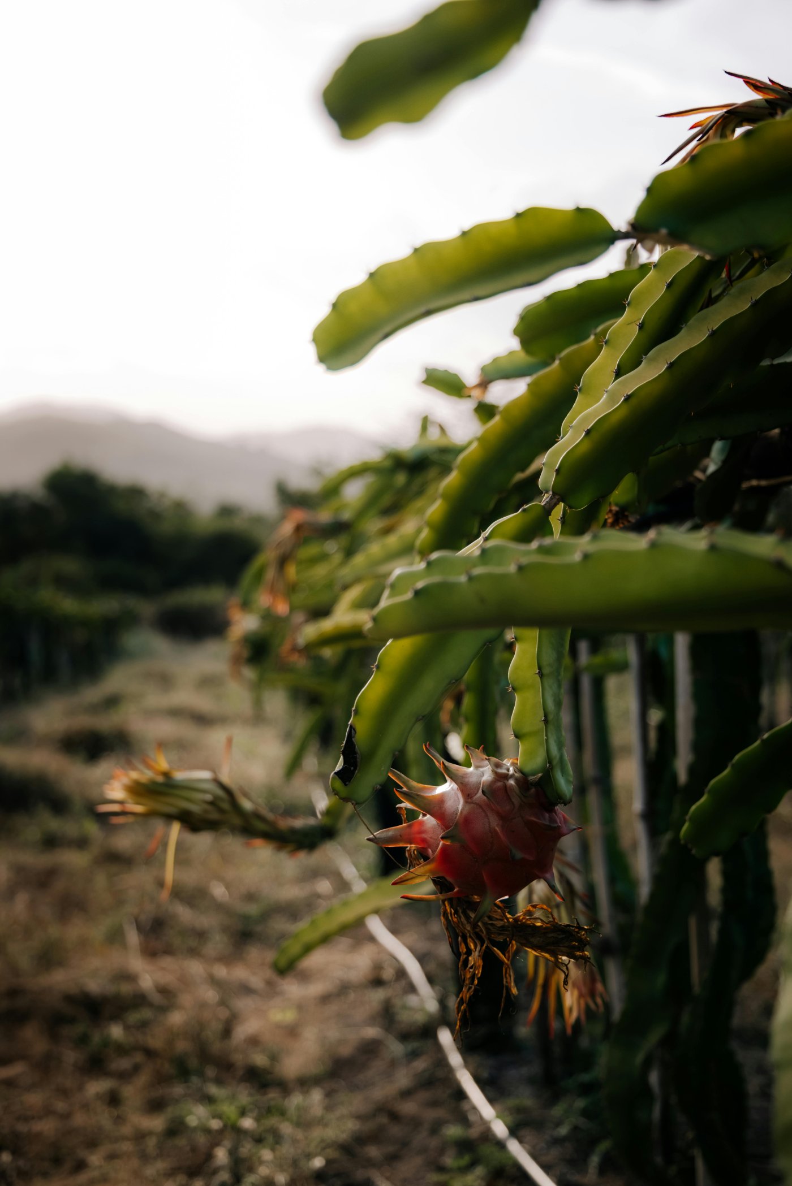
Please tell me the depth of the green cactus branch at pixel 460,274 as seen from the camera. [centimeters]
The estimated depth of the green cactus branch at pixel 460,274 from the camera is 59.9 centimeters.

